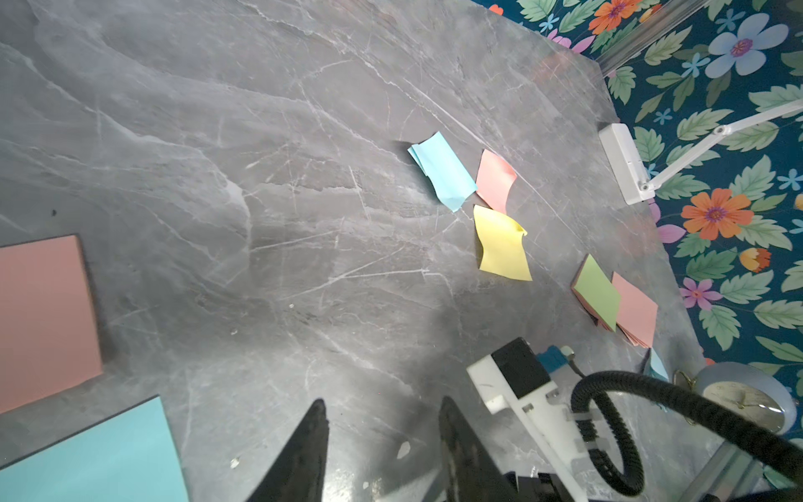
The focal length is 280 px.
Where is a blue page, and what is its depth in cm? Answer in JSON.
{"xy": [436, 159], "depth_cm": 31.0}
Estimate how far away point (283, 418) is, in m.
0.19
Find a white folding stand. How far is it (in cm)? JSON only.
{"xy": [637, 187], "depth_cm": 49.9}
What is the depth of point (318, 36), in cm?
28.3
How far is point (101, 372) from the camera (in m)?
0.15
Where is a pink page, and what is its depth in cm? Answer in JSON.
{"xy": [497, 176], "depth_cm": 35.3}
